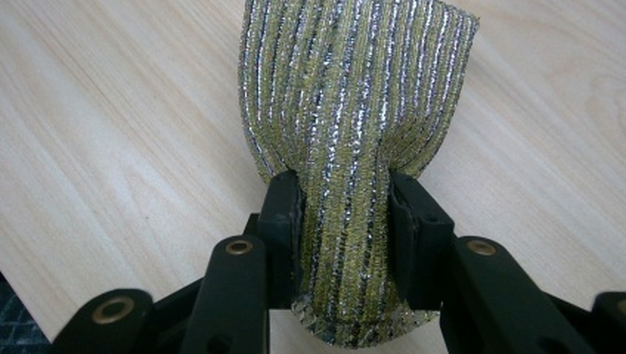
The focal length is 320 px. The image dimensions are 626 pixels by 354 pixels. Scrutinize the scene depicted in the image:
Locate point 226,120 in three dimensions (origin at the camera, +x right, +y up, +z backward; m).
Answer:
(-0.040, 0.027, -0.151)

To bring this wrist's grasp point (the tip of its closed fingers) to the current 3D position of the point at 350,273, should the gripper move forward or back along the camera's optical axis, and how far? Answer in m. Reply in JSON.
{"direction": "back", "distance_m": 0.026}

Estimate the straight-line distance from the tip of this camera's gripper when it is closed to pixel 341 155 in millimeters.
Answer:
26

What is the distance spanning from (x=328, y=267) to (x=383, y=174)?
30mm

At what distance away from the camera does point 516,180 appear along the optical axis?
143 mm

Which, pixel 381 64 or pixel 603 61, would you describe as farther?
pixel 603 61

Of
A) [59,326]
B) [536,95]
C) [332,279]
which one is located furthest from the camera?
[536,95]

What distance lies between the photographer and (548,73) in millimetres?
155

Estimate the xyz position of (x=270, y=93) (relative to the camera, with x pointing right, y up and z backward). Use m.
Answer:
(-0.013, 0.026, -0.100)

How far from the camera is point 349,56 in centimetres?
9.2

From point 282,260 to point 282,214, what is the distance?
1.1cm

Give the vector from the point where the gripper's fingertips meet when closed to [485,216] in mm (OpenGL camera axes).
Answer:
(67, -11, -28)

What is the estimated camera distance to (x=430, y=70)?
0.320 ft

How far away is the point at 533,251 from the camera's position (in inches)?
5.38

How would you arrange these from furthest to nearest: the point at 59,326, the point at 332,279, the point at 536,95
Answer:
the point at 536,95 → the point at 59,326 → the point at 332,279

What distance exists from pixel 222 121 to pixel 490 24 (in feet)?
0.466

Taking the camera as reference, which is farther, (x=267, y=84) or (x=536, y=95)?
(x=536, y=95)

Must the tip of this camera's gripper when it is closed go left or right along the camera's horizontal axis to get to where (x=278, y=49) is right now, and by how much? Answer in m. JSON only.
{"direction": "left", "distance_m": 0.019}

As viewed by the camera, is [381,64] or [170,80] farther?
[170,80]

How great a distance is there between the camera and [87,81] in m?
0.155

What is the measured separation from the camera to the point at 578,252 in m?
0.137

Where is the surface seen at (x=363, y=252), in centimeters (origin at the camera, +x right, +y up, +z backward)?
(1.4, -2.1, -8.6)

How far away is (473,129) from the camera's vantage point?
0.488 ft

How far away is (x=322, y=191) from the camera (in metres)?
0.089

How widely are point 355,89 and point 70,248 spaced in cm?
13.9

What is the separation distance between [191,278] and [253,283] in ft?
0.291
